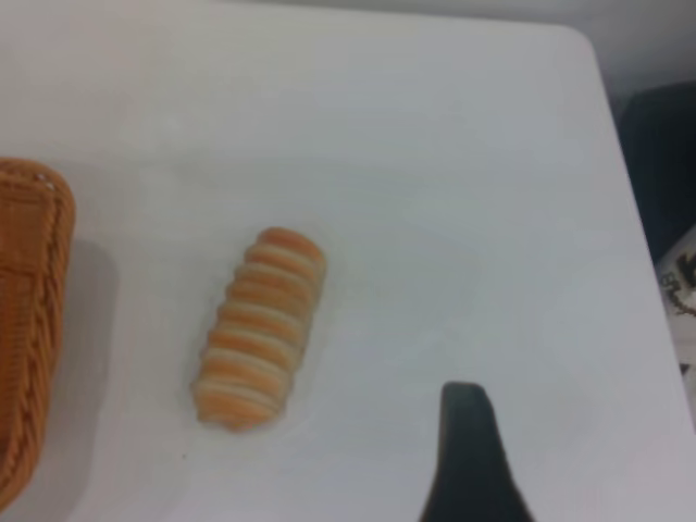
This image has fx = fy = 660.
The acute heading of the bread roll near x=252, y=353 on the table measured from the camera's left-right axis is 77 deg.
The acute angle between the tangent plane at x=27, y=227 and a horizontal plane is 65 deg.
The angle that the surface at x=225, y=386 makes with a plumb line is 75 deg.
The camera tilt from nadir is 29 deg.
